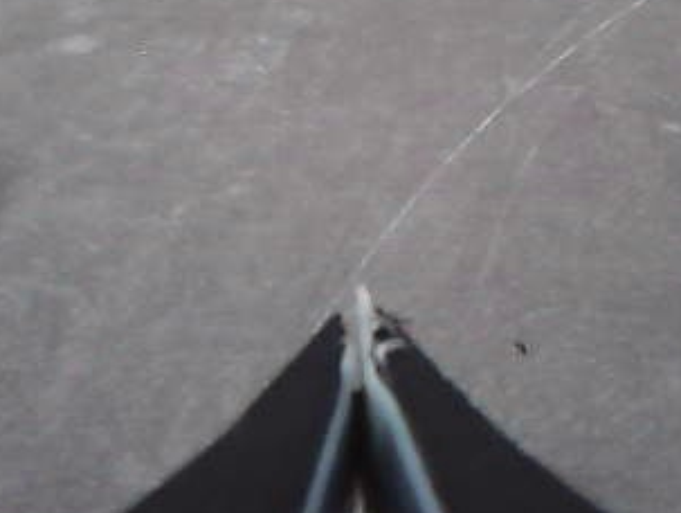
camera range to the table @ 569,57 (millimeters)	428
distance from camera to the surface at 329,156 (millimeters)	379
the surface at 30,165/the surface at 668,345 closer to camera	surface at 668,345
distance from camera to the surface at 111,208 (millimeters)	361
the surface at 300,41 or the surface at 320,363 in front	surface at 320,363
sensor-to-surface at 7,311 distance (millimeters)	321
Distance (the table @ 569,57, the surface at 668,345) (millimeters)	173
